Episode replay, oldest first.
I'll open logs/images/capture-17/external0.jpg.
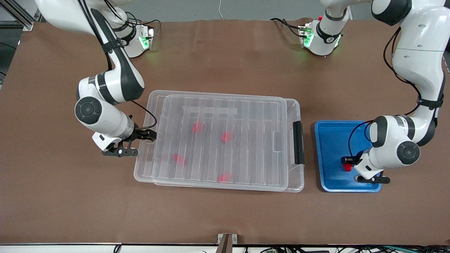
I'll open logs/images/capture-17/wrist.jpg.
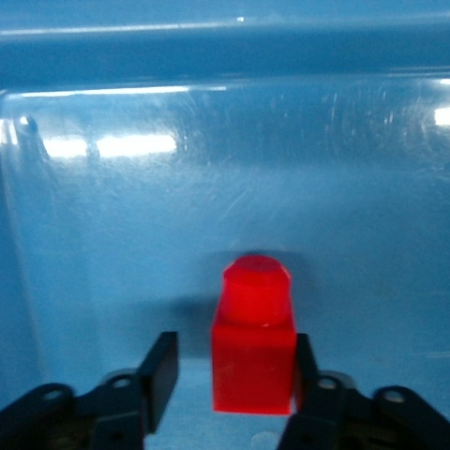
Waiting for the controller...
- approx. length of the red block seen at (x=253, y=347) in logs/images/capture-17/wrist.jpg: 2.4 inches
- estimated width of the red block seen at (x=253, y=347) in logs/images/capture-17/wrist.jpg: 1.2 inches
